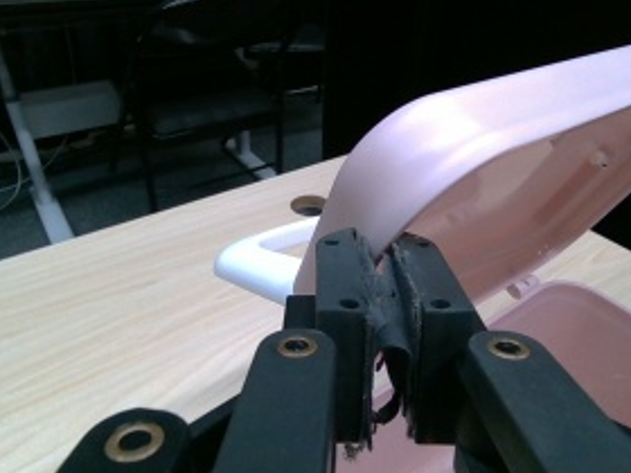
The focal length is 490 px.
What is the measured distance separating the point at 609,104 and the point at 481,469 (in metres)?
0.089

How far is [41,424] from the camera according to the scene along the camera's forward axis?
0.349 meters

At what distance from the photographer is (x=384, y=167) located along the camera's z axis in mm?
98

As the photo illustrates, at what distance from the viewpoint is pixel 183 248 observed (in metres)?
0.521

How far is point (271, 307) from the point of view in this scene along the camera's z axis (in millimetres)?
453

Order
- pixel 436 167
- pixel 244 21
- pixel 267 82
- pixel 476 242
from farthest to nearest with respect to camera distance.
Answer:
pixel 267 82
pixel 244 21
pixel 476 242
pixel 436 167

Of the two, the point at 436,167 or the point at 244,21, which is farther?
the point at 244,21

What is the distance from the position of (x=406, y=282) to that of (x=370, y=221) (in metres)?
0.021

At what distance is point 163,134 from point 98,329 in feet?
3.126

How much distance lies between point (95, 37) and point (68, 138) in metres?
0.382

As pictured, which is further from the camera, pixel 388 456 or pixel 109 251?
pixel 109 251

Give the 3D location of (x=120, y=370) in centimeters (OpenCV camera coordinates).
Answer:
(-15.4, 10.6, 38.9)

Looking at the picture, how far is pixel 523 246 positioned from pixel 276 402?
227 mm

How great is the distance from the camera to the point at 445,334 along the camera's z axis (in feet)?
0.253

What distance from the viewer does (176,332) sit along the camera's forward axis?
1.389ft

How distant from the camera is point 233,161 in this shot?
2.027 meters

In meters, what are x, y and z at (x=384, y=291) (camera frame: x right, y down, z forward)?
(0.013, 0.011, 0.094)

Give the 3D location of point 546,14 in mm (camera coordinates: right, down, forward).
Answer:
(457, -438, 955)

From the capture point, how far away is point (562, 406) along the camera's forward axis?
0.058 m

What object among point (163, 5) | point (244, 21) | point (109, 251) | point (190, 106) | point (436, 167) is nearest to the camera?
point (436, 167)

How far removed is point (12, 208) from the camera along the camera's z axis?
1680mm

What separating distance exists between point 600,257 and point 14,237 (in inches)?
63.77
